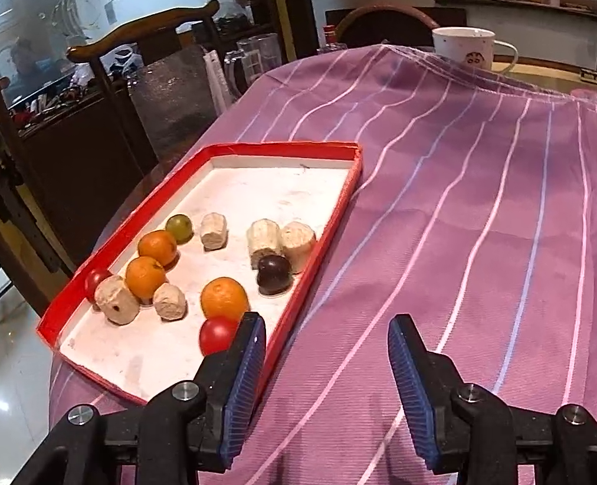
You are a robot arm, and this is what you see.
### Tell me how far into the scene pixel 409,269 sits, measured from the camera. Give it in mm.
253

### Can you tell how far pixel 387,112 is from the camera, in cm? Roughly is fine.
42

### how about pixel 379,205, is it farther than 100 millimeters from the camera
Yes.

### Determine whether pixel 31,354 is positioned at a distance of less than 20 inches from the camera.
No.

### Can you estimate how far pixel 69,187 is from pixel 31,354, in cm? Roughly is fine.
83

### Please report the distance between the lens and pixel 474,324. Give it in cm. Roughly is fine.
20

